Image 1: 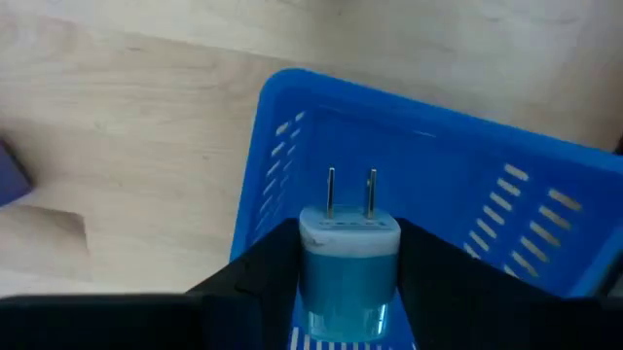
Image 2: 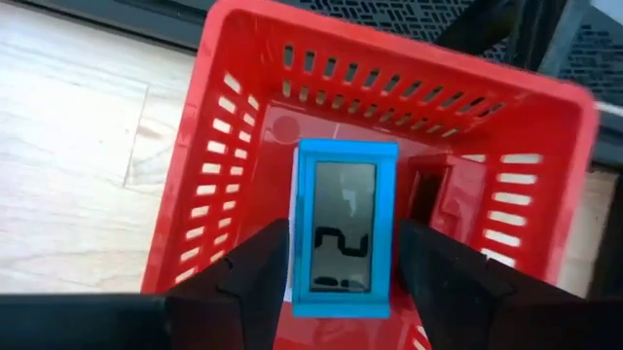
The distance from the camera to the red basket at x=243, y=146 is 13.0 cm.
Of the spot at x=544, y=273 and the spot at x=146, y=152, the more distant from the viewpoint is the spot at x=146, y=152.
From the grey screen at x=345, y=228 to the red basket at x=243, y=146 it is 5.5 cm.
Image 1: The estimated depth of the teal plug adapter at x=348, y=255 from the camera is 8.3 cm.
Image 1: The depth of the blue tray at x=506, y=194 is 14.7 cm.
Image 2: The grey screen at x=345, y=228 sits 10.4 cm from the camera.
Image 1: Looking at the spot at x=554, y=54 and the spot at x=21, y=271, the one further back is the spot at x=21, y=271.
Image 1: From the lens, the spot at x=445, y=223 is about 15.7 cm away.
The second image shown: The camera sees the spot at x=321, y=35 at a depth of 9.1 cm.
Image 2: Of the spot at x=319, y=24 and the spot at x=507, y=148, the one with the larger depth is the spot at x=507, y=148.
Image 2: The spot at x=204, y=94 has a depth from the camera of 8.8 cm.
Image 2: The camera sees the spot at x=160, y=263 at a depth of 8.6 cm.
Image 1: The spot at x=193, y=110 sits 14.7 cm from the camera.
